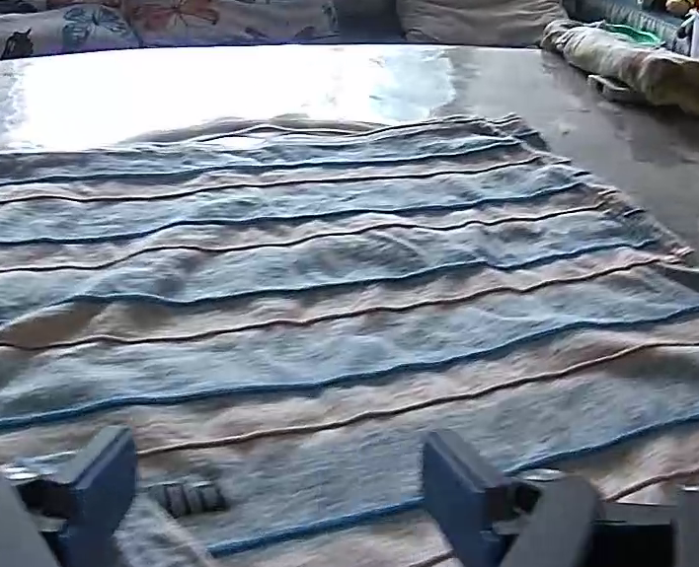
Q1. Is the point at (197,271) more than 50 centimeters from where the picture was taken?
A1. no

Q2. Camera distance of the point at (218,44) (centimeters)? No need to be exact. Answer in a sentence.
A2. The range from the camera to the point at (218,44) is 184 centimeters.

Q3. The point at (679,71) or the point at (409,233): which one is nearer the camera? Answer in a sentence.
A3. The nearer to the camera, of the point at (679,71) and the point at (409,233), is the point at (409,233).

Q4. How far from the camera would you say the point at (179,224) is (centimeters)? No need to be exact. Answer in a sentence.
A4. From the viewpoint of this photo, the point at (179,224) is 36 centimeters away.

